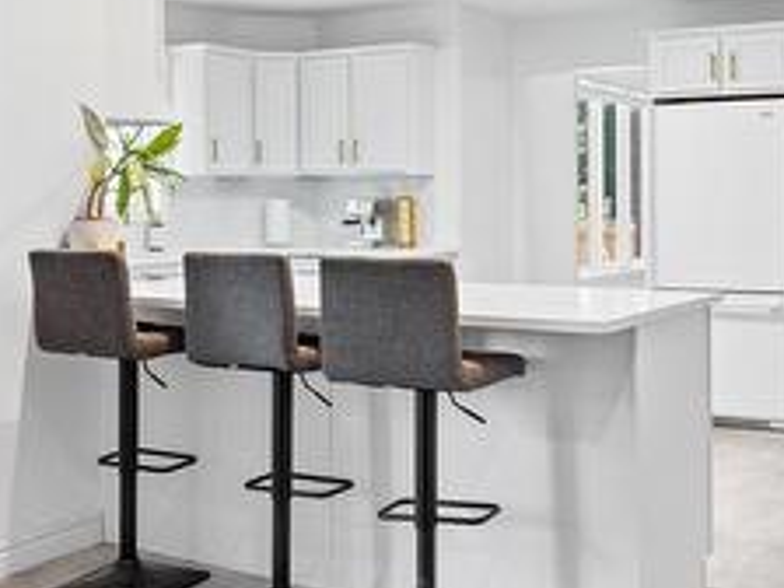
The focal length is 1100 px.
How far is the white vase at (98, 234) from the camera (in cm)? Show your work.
Endpoints: (64, 234), (124, 237)
True size ≈ 20.5 cm
Size in the image = sqrt((124 - 64)^2 + (237 - 234)^2) = 60 px
Distance = focal length * true size / size in the image = 1100 * 20.5 / 60 = 375.8 cm
